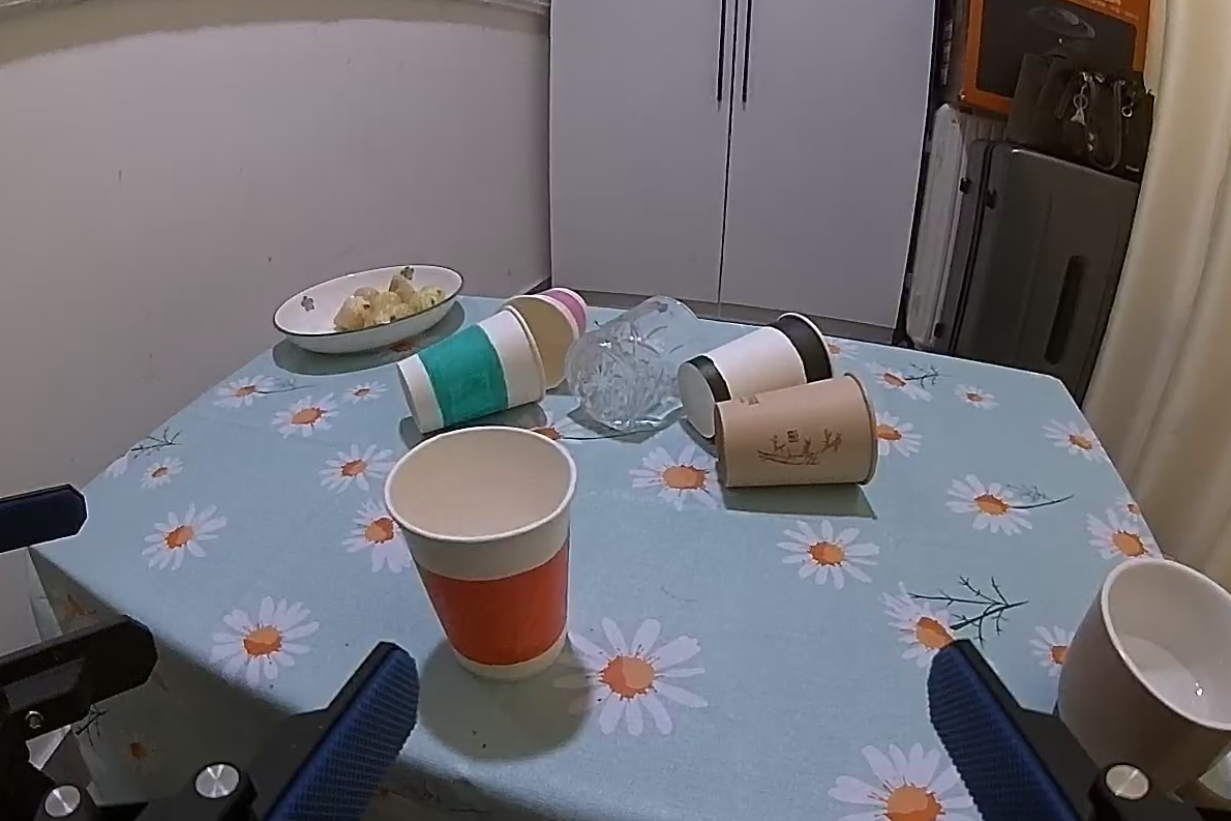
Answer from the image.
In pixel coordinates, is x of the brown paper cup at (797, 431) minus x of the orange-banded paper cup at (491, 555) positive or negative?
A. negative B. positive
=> B
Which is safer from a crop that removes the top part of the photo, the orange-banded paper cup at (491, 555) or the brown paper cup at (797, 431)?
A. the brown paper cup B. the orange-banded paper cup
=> B
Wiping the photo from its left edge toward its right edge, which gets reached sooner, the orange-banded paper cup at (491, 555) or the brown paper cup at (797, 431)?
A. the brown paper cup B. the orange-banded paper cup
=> B
